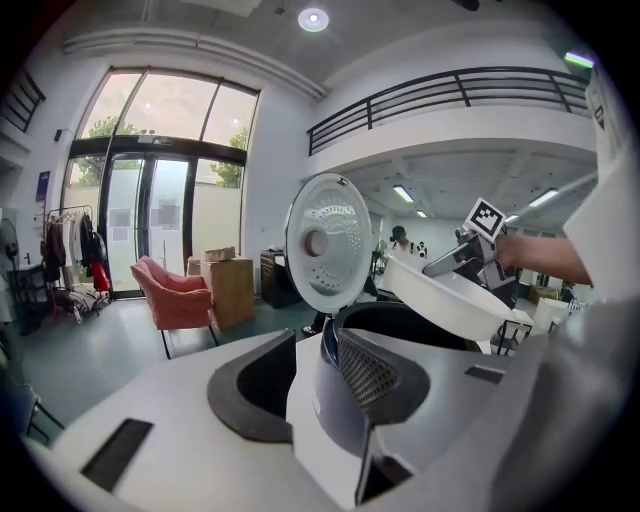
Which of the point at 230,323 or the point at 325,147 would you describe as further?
the point at 325,147

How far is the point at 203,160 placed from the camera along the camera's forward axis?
2.139m

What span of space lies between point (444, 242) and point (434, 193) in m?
1.905

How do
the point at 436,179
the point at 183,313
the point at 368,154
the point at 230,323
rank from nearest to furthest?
the point at 183,313
the point at 230,323
the point at 368,154
the point at 436,179

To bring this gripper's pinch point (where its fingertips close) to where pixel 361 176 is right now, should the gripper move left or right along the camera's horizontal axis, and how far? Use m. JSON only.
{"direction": "right", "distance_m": 1.053}

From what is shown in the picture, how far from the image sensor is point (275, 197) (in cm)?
298.7

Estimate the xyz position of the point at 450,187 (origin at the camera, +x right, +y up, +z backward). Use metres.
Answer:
(3.159, 1.643, -2.707)

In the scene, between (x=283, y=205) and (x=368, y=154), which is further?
(x=283, y=205)

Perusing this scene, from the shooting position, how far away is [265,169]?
2737mm

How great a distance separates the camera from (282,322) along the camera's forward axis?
1854 millimetres

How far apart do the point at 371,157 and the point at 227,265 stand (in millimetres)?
2582

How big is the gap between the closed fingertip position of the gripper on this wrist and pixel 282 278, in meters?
2.161

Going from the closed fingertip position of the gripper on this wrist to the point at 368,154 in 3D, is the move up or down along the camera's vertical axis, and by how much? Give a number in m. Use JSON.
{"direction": "up", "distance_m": 1.666}

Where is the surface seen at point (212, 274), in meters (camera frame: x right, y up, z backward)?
(-1.076, -0.184, -1.370)

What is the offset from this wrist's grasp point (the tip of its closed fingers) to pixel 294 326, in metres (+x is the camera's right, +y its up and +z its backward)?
(-0.296, -0.836, -1.696)

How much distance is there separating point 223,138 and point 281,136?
1231mm

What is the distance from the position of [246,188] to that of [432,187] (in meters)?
4.212

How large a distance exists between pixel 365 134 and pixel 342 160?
595mm

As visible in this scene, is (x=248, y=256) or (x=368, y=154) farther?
(x=248, y=256)

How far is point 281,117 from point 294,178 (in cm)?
151.5

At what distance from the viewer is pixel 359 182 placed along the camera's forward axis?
3.608 meters

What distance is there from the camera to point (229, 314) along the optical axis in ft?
5.200

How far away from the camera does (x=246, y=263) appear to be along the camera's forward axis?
1719mm

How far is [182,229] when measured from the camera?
2132 mm

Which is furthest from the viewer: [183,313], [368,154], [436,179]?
[436,179]

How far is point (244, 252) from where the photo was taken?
2.758m

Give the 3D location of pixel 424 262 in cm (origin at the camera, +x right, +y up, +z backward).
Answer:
(23.7, -1.3, -29.3)
